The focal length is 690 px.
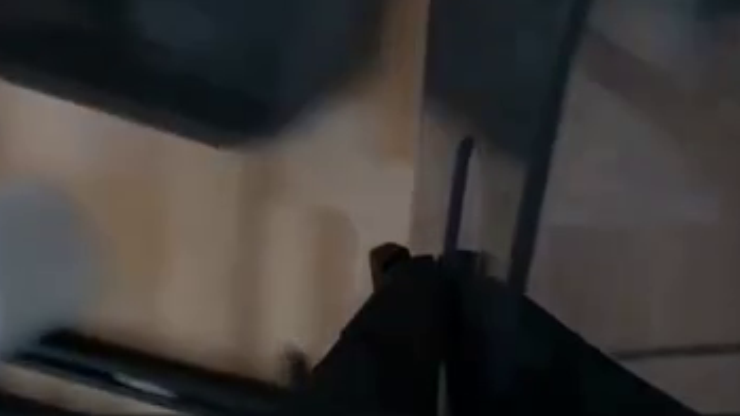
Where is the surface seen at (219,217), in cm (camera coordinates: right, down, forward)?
(-7.5, 0.4, 34.6)

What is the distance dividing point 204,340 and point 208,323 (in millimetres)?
10

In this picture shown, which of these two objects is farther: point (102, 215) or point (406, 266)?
point (102, 215)

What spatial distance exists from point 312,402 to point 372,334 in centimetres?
1.5

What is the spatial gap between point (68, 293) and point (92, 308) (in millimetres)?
23

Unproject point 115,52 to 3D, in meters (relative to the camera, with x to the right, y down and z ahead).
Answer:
(-0.122, -0.075, 0.327)

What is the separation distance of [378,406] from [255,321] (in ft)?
0.982

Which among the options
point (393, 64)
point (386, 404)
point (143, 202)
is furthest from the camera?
point (143, 202)

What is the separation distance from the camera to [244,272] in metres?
0.348

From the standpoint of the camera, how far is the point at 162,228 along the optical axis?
1.172ft

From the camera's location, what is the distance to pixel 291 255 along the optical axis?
13.28 inches

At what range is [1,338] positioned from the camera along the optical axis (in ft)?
1.092

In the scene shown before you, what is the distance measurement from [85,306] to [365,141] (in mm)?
187

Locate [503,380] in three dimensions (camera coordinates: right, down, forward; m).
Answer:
(0.013, 0.017, 0.070)

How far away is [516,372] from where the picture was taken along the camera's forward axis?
2.71 inches

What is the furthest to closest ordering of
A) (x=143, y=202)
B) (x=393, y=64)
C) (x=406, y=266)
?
(x=143, y=202) → (x=393, y=64) → (x=406, y=266)

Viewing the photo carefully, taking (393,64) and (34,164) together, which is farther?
(34,164)

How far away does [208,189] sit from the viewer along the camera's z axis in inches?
13.55

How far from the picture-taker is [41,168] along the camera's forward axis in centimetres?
36.9

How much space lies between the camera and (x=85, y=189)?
0.365 metres

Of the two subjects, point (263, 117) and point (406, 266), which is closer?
point (406, 266)

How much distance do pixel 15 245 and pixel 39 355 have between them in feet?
0.290

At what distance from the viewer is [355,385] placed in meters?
0.065
